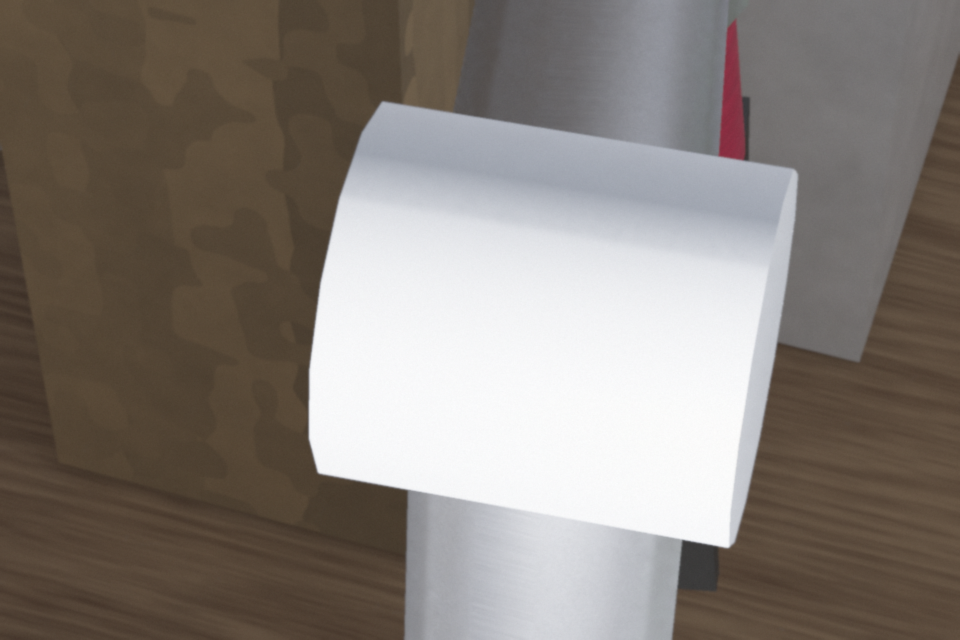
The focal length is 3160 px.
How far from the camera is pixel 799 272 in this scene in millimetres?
2170

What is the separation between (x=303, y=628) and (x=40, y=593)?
0.179m

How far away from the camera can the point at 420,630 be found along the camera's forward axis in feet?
1.941

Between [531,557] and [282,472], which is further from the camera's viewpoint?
[282,472]

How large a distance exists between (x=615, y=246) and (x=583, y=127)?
0.044 meters

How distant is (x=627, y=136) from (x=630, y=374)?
59 mm

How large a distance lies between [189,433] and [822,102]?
46.9 centimetres

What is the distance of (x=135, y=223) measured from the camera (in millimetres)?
1938

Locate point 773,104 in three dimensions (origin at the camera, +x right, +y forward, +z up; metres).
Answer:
(0.191, 2.054, 0.140)

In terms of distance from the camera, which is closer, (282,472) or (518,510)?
(518,510)

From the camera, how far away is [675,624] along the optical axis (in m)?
2.088

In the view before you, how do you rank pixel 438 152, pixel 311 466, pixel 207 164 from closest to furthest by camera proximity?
pixel 438 152 < pixel 207 164 < pixel 311 466

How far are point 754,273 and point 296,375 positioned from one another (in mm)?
1493

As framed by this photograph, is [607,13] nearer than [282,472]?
Yes

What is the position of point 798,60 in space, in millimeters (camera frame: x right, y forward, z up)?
(203, 2016, 165)

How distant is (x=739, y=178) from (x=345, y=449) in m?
0.082

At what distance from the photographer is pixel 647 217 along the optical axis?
1.732 ft

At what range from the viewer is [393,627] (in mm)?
2088

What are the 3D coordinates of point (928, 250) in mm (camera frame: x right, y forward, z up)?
(325, 2292, 50)

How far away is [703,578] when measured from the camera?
37.59 inches

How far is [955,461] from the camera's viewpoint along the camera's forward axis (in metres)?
2.172

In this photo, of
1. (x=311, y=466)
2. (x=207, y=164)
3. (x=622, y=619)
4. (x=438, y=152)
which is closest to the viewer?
(x=438, y=152)

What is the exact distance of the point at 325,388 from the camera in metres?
0.533
